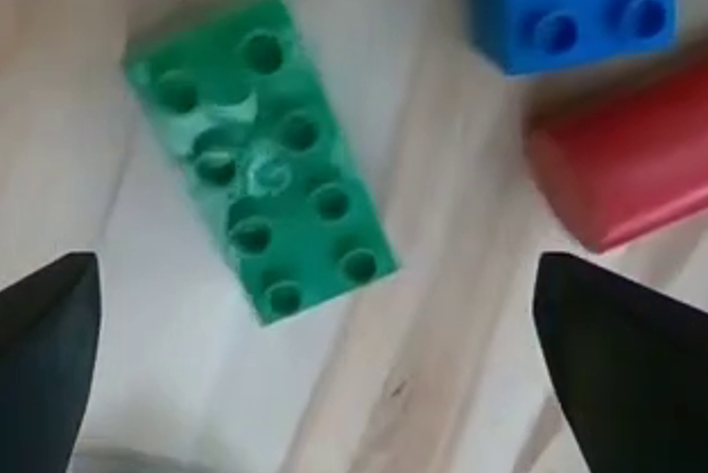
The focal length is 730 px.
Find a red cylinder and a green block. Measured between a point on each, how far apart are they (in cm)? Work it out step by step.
Red cylinder: pixel (639, 159), depth ≈ 14.2 cm
Green block: pixel (222, 78), depth ≈ 12.9 cm
Difference in the image plane ≈ 8.2 cm
Depth difference = 14.2 - 12.9 = 1.3 cm
Total distance = √(difference in the image plane² + depth difference²) = √(8.2² + 1.3²) = 8.3 cm
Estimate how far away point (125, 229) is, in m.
0.16
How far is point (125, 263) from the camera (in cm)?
16.7
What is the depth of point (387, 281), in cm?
17.5
